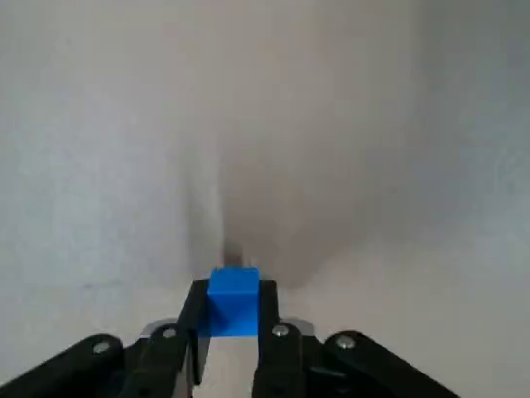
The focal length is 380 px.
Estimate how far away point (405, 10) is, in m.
0.154
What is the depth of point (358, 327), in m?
0.179
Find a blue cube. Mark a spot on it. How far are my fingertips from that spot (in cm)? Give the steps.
Where the fingertips would meet: at (237, 297), depth: about 15.6 cm
Blue cube: at (233, 297), depth: about 13.5 cm
Forward = object depth - fingertip depth = 13.5 - 15.6 = -2.1 cm
Right of the fingertips: about 0.0 cm
Down from the fingertips: about -0.7 cm
Distance = sqrt(forward^2 + right^2 + down^2) = sqrt((-2.1)^2 + 0.0^2 + (-0.7)^2) = 2.2 cm
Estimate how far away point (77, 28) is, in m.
0.156
